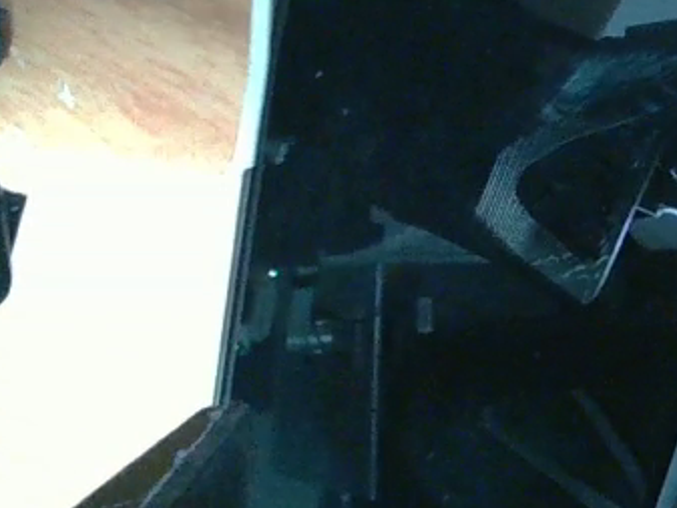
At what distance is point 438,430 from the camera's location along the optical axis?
10.8 cm

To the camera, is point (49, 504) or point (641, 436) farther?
point (49, 504)

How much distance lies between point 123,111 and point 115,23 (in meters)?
0.01

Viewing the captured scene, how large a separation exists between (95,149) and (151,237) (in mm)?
18

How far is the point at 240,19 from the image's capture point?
0.12m

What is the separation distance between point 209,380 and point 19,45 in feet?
0.22

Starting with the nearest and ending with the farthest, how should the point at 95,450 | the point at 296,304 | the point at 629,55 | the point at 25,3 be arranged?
the point at 629,55, the point at 296,304, the point at 25,3, the point at 95,450

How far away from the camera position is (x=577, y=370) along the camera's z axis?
96mm

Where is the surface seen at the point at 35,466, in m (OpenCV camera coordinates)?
(-0.058, 0.040, 0.167)

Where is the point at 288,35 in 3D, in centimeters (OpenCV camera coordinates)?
(-0.7, -3.0, 10.8)

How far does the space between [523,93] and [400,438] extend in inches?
2.00

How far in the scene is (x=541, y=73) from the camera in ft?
0.29

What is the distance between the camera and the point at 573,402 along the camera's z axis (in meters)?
0.10

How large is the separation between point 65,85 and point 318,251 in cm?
5.8

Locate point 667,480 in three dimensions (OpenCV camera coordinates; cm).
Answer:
(3.9, 2.7, 9.2)

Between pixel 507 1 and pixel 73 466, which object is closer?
pixel 507 1

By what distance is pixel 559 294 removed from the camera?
0.311 feet

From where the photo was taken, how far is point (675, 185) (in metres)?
0.08

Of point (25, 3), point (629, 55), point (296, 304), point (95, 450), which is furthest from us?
point (95, 450)

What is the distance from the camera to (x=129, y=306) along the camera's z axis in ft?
0.48

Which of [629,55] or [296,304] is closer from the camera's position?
[629,55]

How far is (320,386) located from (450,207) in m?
0.04

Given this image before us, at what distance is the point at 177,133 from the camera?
5.17 inches
